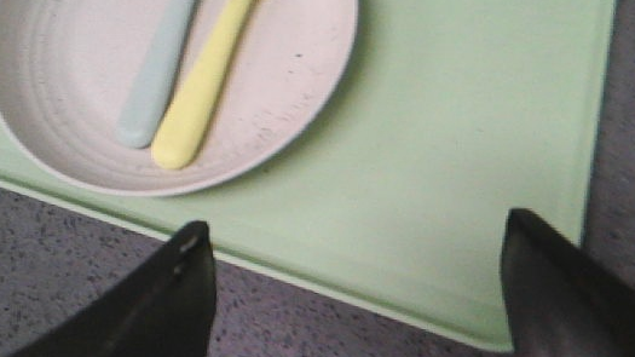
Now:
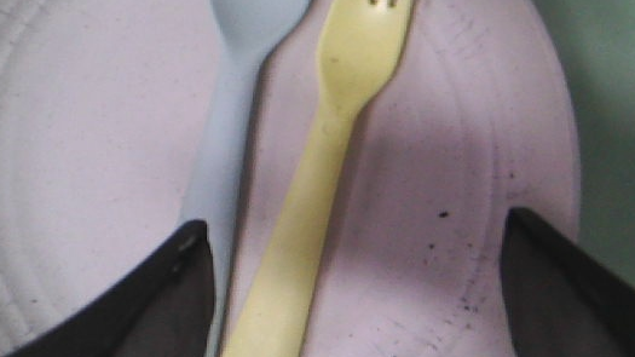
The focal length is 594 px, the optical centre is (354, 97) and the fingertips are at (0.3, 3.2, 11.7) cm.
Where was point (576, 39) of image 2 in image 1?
out of view
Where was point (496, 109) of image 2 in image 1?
[328, 2]
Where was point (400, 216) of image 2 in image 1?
[274, 56]
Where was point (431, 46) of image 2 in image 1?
out of view
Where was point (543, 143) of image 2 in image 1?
[348, 15]
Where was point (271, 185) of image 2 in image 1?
[202, 40]
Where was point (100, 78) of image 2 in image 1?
out of view
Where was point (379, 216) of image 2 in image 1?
[261, 56]
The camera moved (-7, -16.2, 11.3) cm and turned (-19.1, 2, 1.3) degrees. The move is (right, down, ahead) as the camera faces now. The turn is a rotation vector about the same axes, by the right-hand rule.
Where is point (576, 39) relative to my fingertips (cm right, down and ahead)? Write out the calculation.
Same point in image 1: out of view, so can't triangulate
Depth by eye ≈ 18.8 cm
Right of the camera = (x - centre x) * depth / focal length = (576 - 354) * 18.8 / 594 = 7.0 cm
Down from the camera = (y - centre y) * depth / focal length = (39 - 97) * 18.8 / 594 = -1.8 cm
From the fingertips = (right, down, depth) - fingertips = (7.0, -1.8, 18.8) - (0.3, 3.2, 11.7) = (6.7, -5.0, 7.1) cm
Between the fingers? no
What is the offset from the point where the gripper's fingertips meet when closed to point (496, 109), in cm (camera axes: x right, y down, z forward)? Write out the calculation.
Same point in image 1: (328, 2)
Lens distortion: small
With the camera's turn undone = (328, 2) rotated by (19.1, -2, -1.3) degrees = (298, -221)
Disparity in y = -221 - 109 = -330 px
Pixels from centre = -221 - 97 = -318 px
Depth = (focal length * move down - pixels from centre * move ahead) / disparity = (594 * (-16.2) - (-318) * 11.3) / (-330) = (-9622.8 - (-3593.4)) / (-330) = -6029.4 / (-330) = 18.3 cm
Right of the camera = (x - centre x) * depth / focal length = (496 - 354) * 18.3 / 594 = 4.4 cm
Down from the camera = (y - centre y) * depth / focal length = (109 - 97) * 18.3 / 594 = 0.4 cm
From the fingertips = (right, down, depth) - fingertips = (4.4, 0.4, 18.3) - (0.3, 3.2, 11.7) = (4.1, -2.8, 6.6) cm
Between the fingers? no
